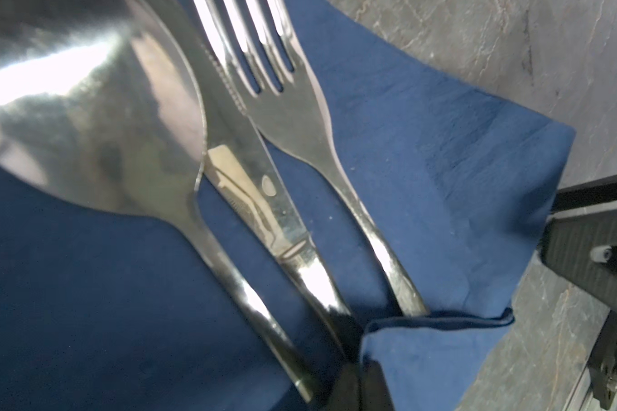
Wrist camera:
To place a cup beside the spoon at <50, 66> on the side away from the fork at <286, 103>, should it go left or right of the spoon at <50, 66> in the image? left
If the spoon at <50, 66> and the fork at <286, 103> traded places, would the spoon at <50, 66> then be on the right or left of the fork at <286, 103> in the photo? right
